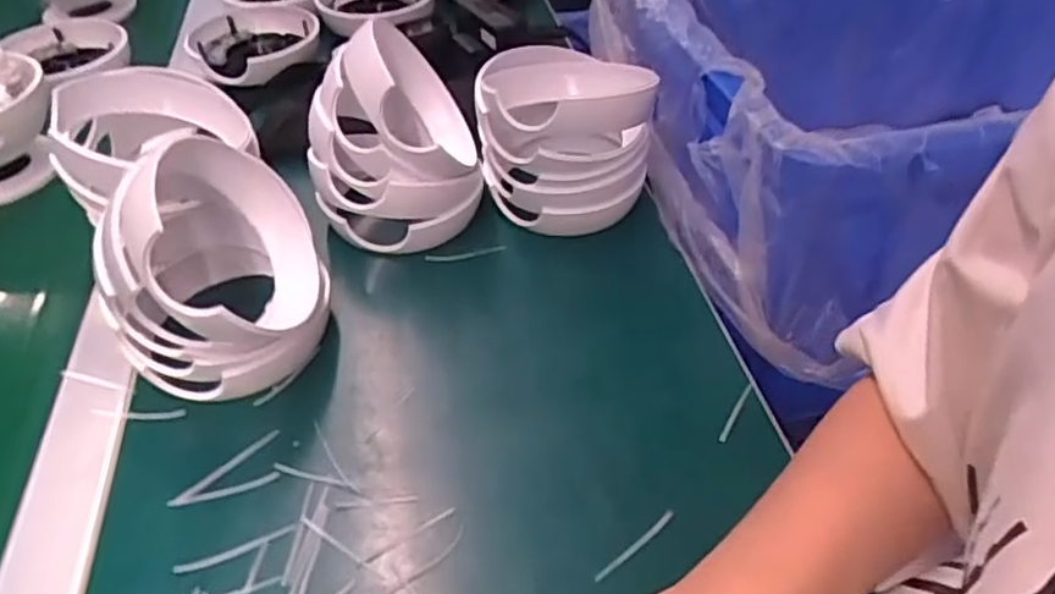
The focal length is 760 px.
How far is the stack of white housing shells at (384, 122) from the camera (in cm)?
51.7
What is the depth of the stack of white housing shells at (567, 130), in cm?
52.9
